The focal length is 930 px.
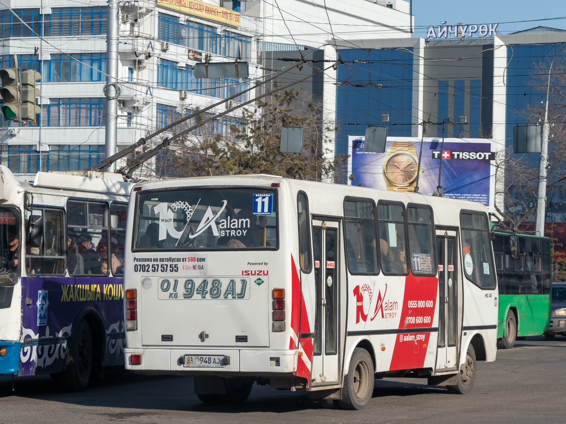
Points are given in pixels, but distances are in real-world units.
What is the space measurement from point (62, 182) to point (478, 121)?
215ft

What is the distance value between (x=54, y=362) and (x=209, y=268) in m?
3.32

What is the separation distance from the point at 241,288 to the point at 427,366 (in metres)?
3.30

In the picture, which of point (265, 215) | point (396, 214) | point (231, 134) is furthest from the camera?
point (231, 134)

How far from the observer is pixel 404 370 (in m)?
11.5

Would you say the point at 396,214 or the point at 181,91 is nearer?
the point at 396,214

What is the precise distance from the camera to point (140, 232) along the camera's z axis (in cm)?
1042

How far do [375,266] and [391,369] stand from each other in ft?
4.14

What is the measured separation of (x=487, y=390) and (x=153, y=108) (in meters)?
41.8

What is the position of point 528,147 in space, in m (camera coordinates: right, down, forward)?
(8.11, -2.13, 30.68)

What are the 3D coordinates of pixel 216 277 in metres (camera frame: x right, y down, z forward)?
(-0.70, 0.70, 9.86)

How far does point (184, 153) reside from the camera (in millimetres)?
38263

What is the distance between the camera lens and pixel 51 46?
52604 millimetres

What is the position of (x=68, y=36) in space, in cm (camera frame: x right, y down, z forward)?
(-1226, -1004, 5301)

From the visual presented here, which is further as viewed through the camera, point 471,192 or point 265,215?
point 471,192

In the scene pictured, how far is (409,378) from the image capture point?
1517cm

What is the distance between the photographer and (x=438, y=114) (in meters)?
76.0

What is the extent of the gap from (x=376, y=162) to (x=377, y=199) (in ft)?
122

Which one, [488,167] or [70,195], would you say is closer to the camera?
[70,195]

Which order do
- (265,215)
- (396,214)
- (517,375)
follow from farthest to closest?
1. (517,375)
2. (396,214)
3. (265,215)

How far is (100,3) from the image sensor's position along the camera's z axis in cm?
5253

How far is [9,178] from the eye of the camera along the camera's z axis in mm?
11245

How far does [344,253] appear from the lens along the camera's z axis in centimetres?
1052
